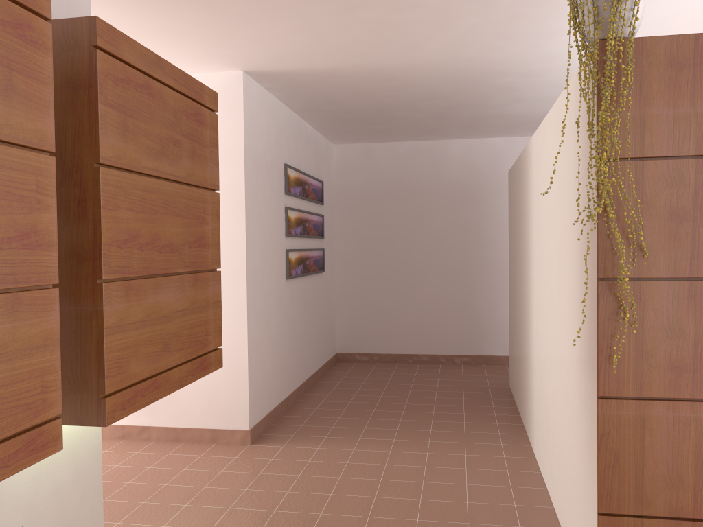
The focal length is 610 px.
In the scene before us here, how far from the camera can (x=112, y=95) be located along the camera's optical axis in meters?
1.84

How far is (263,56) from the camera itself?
3.74 meters

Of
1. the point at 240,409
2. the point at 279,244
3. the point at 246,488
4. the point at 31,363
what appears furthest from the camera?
the point at 279,244

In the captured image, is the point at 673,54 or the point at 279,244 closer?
the point at 673,54

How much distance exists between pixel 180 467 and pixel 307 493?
90 cm

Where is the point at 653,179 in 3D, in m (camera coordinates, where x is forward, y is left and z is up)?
(2.01, -1.00, 0.28)

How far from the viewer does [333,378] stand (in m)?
6.13

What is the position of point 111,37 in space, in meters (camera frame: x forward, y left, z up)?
(1.84, 0.72, 0.68)

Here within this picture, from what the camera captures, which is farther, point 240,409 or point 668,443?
point 240,409

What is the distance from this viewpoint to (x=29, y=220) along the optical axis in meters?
1.48

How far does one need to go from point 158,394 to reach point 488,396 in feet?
12.3

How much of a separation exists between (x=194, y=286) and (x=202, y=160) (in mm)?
517

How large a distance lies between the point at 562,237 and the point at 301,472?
202 cm

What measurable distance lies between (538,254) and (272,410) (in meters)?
2.29

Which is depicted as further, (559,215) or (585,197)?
(559,215)

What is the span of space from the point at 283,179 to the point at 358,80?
3.50 feet

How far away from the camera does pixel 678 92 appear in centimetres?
199

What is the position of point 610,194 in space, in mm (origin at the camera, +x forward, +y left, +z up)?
(2005, -854, 227)

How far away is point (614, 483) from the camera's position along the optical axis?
6.75 ft

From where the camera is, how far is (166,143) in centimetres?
218

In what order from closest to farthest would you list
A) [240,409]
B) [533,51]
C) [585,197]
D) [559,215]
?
[585,197] < [559,215] < [533,51] < [240,409]

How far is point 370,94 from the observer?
4.70m

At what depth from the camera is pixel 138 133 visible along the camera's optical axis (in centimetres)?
198
